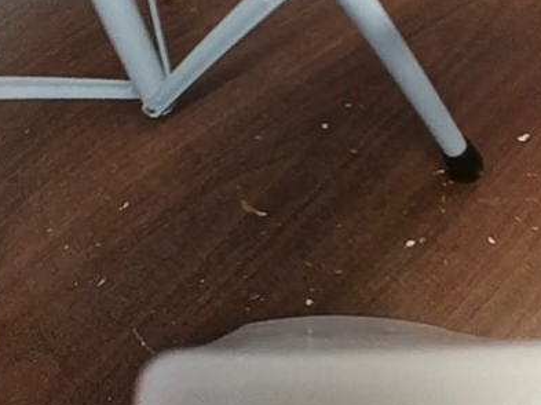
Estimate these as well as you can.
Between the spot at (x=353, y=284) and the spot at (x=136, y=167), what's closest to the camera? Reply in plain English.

Of the spot at (x=353, y=284) and the spot at (x=136, y=167), the one in front from the camera's view is the spot at (x=353, y=284).

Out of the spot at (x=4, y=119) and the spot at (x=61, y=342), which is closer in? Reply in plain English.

Between the spot at (x=61, y=342) and the spot at (x=4, y=119), the nearer to the camera turns out to be the spot at (x=61, y=342).

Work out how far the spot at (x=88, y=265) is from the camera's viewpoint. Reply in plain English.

The spot at (x=88, y=265) sits 0.258 metres from the camera.

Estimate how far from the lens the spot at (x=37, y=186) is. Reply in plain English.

The camera depth at the spot at (x=37, y=186) is 0.292 metres.

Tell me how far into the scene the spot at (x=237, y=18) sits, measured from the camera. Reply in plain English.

From the viewpoint of this photo, the spot at (x=237, y=18) is 0.179 metres away.

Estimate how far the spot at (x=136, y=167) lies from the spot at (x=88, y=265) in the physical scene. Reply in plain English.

The distance separating the spot at (x=88, y=265) and the spot at (x=136, y=167) is roughly 0.068 metres.

